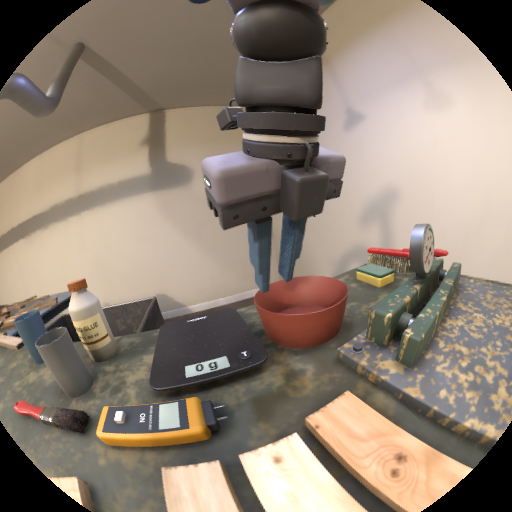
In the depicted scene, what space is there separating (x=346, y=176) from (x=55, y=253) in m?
3.521

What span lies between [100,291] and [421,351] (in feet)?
9.212

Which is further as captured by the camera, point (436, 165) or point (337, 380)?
point (436, 165)

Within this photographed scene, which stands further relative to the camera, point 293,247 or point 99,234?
point 99,234

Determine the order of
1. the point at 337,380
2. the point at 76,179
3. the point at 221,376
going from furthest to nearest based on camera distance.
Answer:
the point at 76,179 > the point at 221,376 > the point at 337,380

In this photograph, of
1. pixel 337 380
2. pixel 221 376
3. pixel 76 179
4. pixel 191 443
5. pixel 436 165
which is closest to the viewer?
pixel 191 443

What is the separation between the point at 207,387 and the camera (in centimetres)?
18.6

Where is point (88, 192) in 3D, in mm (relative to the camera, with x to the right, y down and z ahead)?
(-2191, -830, 1585)

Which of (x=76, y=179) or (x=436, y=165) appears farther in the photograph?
(x=76, y=179)

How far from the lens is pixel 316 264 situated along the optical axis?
178.9cm

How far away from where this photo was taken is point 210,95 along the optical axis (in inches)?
69.32

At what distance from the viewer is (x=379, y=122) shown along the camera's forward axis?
0.750m

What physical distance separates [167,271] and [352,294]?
2.191 m

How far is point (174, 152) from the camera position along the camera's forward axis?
1962 millimetres

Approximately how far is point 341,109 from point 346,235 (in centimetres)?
101.1

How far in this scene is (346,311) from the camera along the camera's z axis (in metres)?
0.313

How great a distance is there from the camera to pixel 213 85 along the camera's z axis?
1562 millimetres

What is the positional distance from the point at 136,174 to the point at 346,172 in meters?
2.325

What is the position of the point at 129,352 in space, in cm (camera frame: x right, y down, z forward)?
(-24.2, 18.5, 25.8)

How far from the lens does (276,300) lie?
0.364 meters

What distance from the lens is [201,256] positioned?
88.70 inches

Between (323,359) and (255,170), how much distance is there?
0.773 ft

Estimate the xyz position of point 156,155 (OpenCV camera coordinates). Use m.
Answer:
(-1.285, -1.298, 1.881)
